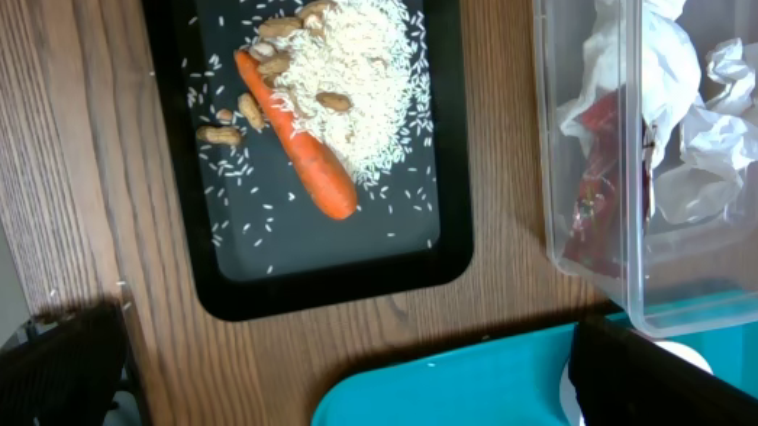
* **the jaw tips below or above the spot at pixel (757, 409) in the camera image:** above
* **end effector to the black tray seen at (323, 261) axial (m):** 0.210
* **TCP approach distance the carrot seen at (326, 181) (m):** 0.205
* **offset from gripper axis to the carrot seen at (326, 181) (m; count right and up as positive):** -0.015, -0.074
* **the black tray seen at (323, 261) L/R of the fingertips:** left
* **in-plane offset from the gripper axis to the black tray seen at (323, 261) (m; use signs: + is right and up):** -0.019, -0.143
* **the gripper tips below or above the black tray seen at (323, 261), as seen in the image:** below
